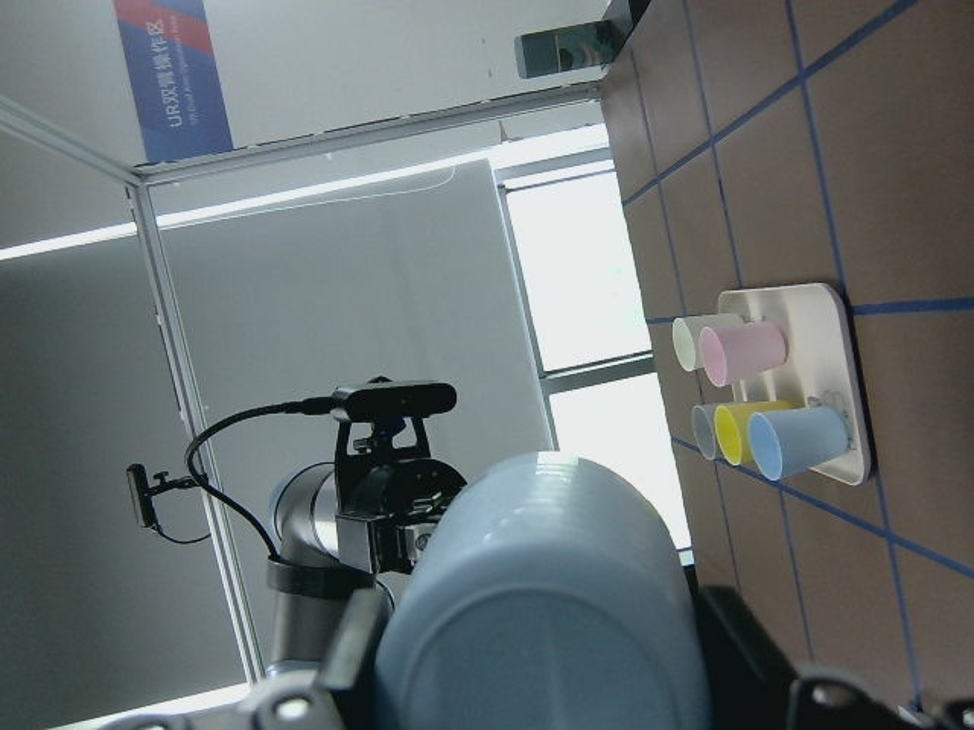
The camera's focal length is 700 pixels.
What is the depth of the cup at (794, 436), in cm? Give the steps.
Real span ≈ 10.0 cm
Opposite edges: (752, 451), (843, 420)
Span in the image = sqrt((843 - 752)^2 + (451 - 420)^2) = 96 px
Distance = focal length * real span / span in the image = 700 * 10.0 / 96 = 72.9 cm
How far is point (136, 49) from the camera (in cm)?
237.3
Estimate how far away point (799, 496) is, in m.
0.92
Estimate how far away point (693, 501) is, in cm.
139.6
